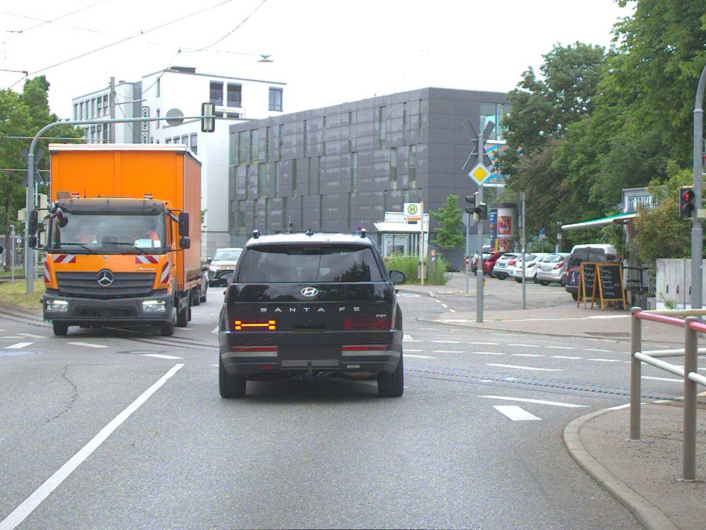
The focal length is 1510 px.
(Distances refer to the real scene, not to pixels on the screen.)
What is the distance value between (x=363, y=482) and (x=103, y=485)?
5.53 ft

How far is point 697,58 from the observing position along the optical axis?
41112 millimetres

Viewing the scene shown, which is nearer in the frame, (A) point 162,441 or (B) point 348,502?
(B) point 348,502

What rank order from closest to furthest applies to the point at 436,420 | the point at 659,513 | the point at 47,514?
the point at 659,513
the point at 47,514
the point at 436,420

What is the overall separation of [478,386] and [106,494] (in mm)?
8535

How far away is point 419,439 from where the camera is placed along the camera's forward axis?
39.0 ft

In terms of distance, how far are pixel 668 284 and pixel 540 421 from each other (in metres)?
25.1

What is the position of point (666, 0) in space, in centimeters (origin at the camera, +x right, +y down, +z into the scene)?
(928, -776, 4478)

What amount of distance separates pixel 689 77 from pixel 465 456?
32.7 meters

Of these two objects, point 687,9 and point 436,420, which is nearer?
point 436,420

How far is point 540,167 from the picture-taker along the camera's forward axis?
7959 centimetres

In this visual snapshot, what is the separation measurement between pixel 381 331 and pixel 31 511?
6020mm

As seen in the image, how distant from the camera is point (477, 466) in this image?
10279 millimetres

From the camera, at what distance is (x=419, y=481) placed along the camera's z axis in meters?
9.73

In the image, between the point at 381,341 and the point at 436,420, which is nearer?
the point at 436,420

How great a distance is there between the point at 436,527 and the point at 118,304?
1989 centimetres

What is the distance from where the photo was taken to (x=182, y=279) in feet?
90.1

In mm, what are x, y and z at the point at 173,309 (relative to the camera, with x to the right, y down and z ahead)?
(-3282, 814, 27543)

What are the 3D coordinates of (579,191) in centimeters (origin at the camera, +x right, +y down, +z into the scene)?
(1160, -376, 7760)

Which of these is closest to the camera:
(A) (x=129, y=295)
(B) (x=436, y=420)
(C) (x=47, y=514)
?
(C) (x=47, y=514)

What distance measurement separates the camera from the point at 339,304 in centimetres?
1432

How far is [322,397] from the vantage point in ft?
52.4

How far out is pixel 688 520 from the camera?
7871 mm
